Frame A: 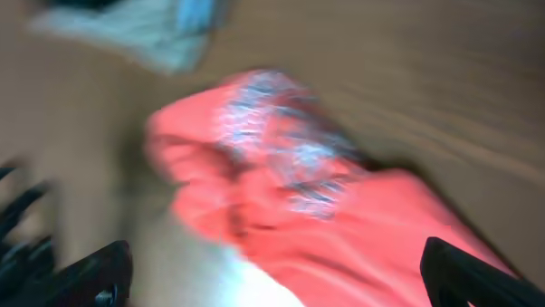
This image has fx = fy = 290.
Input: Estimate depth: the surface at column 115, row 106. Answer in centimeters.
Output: 50.5
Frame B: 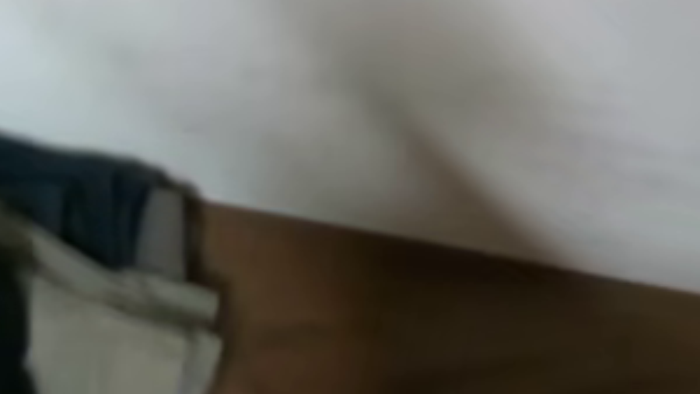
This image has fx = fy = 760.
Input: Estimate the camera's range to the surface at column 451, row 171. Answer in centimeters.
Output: 40.0
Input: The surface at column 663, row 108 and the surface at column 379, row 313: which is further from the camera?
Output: surface at column 379, row 313
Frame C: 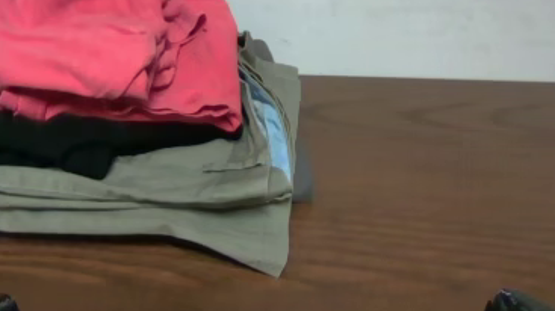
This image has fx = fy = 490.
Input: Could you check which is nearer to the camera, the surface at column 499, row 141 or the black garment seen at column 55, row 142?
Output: black garment seen at column 55, row 142
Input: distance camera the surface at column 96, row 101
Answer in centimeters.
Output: 32.4
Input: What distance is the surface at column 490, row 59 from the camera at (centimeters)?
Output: 61.1
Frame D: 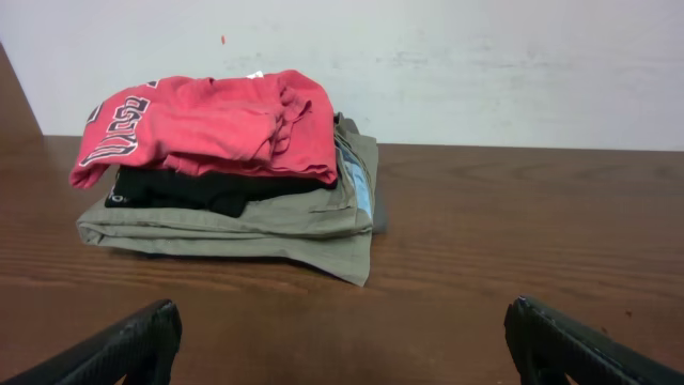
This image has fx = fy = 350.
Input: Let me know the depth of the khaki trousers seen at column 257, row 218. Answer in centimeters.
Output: 33.5
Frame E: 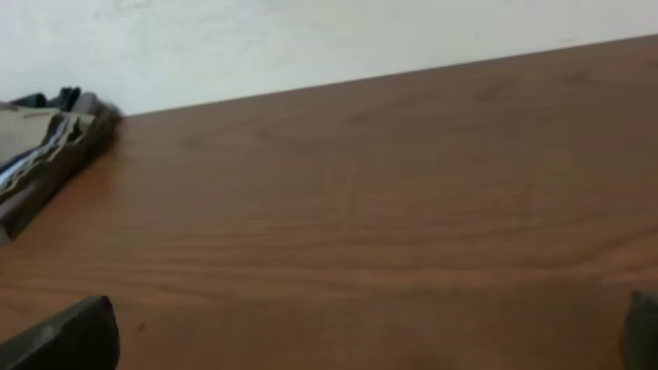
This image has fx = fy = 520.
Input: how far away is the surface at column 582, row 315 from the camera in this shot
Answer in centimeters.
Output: 27.8
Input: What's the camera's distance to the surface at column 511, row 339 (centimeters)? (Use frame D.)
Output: 9.4
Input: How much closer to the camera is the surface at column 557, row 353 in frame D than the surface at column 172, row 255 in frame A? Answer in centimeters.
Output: 37.3
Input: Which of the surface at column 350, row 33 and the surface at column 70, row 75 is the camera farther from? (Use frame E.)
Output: surface at column 70, row 75
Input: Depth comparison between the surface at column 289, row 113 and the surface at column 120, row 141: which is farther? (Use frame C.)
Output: surface at column 289, row 113
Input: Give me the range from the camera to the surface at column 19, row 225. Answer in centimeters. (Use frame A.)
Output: 26.9
